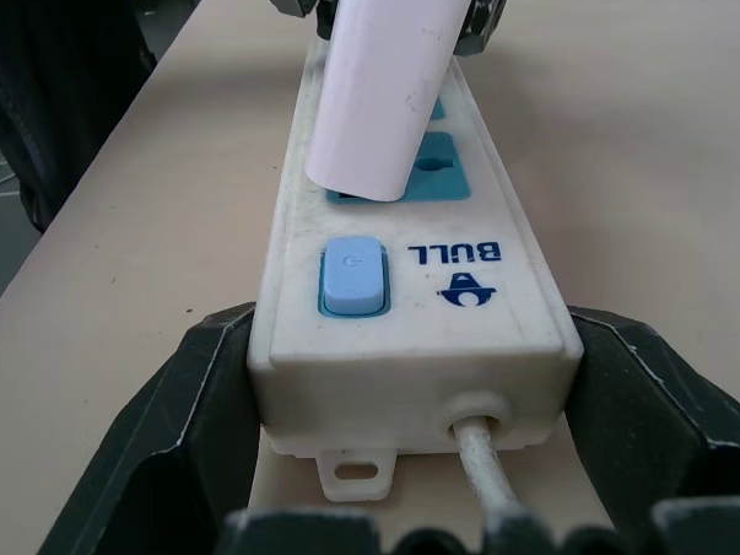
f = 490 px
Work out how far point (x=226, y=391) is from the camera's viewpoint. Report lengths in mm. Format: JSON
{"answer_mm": 69}

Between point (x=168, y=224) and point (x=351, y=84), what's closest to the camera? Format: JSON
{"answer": "point (x=351, y=84)"}

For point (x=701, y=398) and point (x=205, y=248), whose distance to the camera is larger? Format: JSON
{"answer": "point (x=205, y=248)"}

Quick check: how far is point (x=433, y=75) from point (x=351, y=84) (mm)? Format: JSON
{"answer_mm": 15}

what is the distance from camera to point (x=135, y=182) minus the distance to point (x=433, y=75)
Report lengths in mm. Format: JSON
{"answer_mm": 96}

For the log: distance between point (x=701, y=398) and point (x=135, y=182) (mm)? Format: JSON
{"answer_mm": 188}

